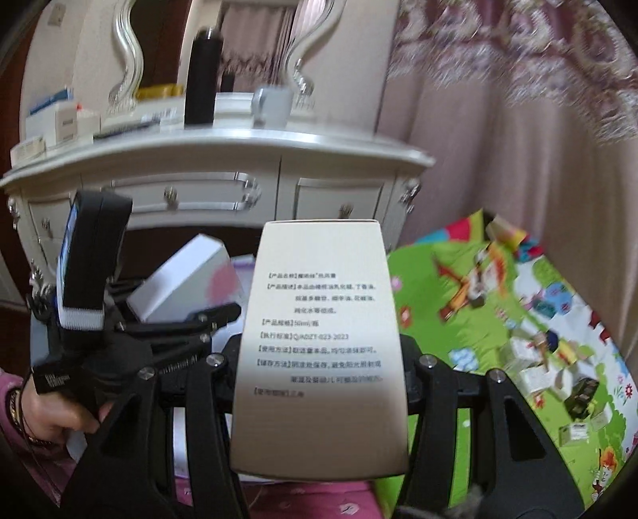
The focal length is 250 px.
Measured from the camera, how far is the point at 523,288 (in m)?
0.456

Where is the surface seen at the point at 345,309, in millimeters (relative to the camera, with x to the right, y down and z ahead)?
(8, 20, 80)

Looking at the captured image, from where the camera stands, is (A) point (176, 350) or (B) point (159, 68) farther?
(B) point (159, 68)

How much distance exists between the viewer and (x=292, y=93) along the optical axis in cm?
44.2

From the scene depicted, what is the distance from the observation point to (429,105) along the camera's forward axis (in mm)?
592

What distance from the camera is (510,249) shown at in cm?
46.5

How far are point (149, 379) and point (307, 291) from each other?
0.221ft

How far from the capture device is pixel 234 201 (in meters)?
0.467

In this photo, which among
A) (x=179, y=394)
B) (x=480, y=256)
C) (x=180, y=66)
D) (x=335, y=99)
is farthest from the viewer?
(x=180, y=66)

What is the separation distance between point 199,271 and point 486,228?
0.509 meters

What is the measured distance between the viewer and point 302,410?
6.1 cm

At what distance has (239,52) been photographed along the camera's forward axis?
2.443 meters

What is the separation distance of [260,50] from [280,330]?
383.6 centimetres

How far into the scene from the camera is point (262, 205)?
0.483m

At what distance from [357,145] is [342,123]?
51.4cm

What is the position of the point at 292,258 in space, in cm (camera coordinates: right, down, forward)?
(-1.2, 0.3, 9.3)

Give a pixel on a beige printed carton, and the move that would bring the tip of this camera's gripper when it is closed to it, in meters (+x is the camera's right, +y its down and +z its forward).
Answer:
(319, 331), offset (-0.002, -0.010, -0.054)

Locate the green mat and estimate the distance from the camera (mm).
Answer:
(459, 319), 349 mm

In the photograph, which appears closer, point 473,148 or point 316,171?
point 316,171
